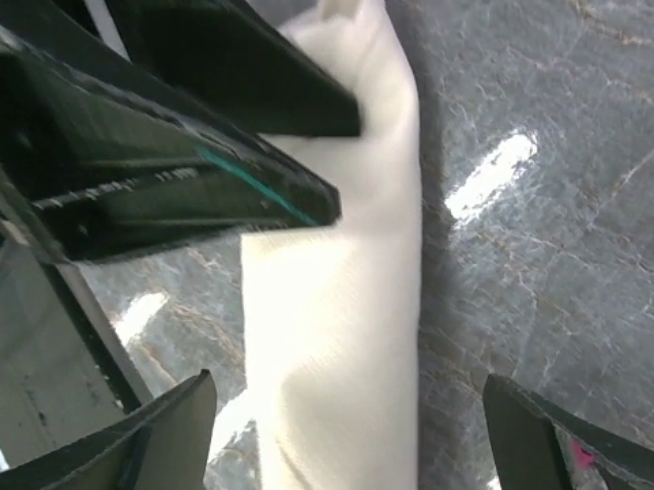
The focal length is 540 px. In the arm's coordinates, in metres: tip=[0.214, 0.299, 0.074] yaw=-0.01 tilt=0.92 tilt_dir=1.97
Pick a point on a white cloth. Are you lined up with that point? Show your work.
White cloth: at (329, 293)
Going straight down, the gripper lands at: (406, 368)
Offset right in the picture ≈ -0.023 m
Offset up in the picture ≈ 0.026 m
Picture right, in the arm's axes = (cos(yaw), sin(yaw)) = (cos(-0.01), sin(-0.01)) = (1.000, -0.010)
Picture up, in the arm's axes = (-sin(yaw), cos(yaw)) = (0.010, 1.000)
Move = offset right × picture right + offset up × picture up = -0.023 × (1.000, -0.010) + 0.026 × (0.010, 1.000) = (-0.023, 0.026) m
Target = tip + move = (0.214, 0.299) + (-0.023, 0.026) = (0.191, 0.325) m
Length of the move = √((-0.023)² + 0.026²) = 0.035 m
Lined up (within 0.02 m)? 0.035 ≥ 0.02, so no
